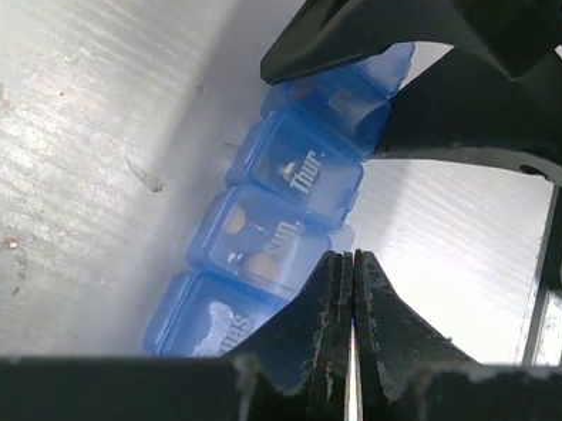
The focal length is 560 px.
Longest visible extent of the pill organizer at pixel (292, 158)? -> 4.1 cm
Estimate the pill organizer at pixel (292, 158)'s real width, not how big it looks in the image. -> 2.6 cm
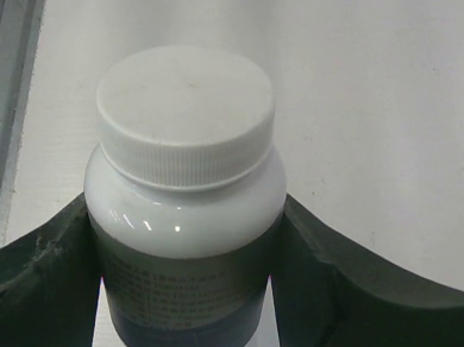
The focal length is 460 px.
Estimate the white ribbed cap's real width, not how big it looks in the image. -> 3.6 cm
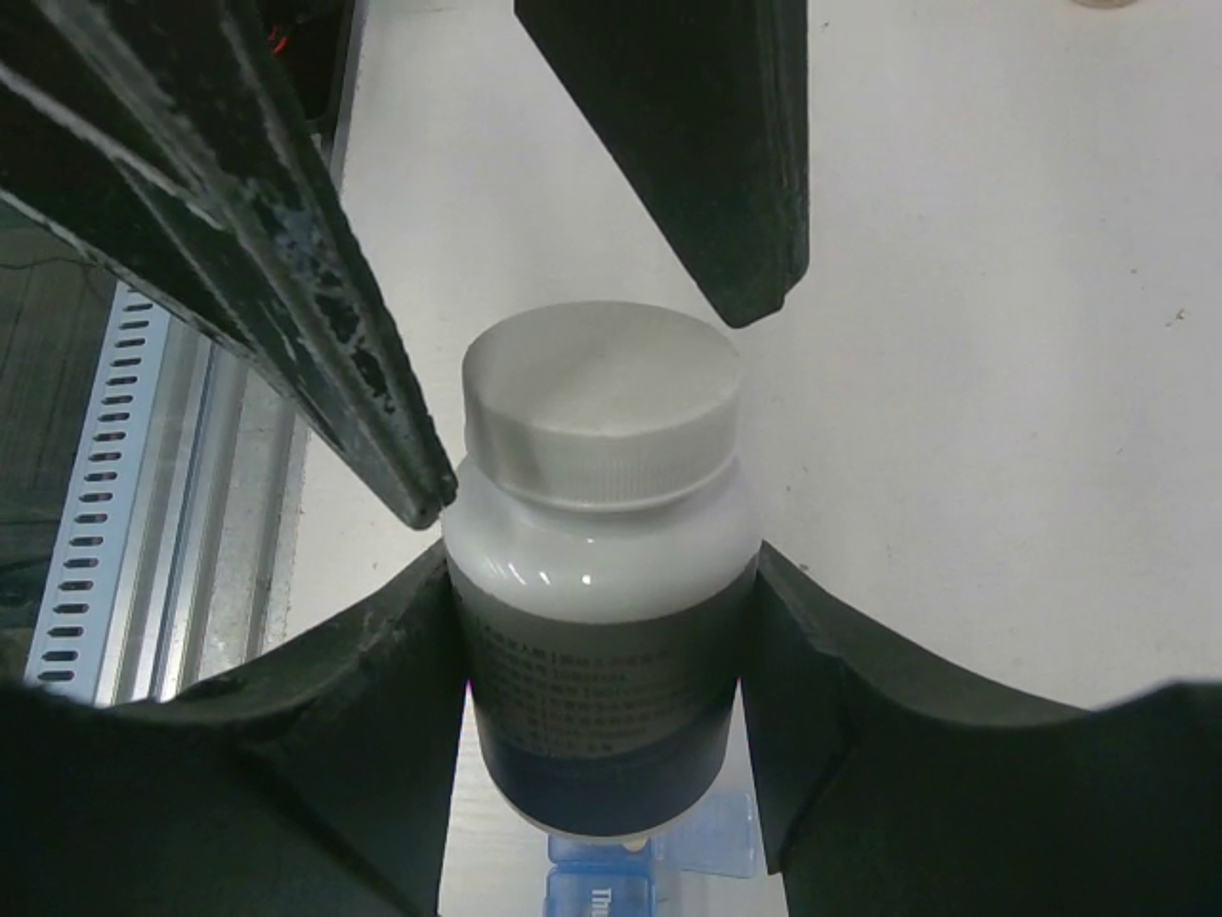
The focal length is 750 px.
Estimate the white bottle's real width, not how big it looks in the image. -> 4.5 cm
